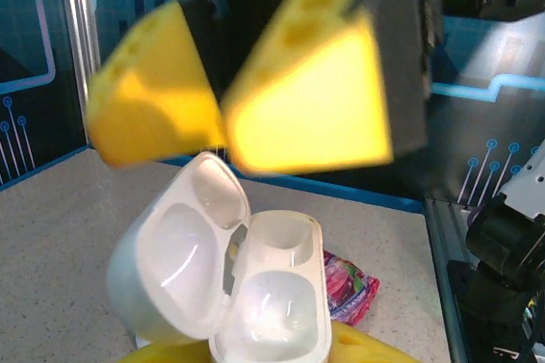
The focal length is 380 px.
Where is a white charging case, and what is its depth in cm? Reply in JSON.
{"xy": [272, 306], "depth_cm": 6.9}
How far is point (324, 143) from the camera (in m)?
0.084
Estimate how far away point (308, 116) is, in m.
0.080
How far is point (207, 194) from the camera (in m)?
0.087
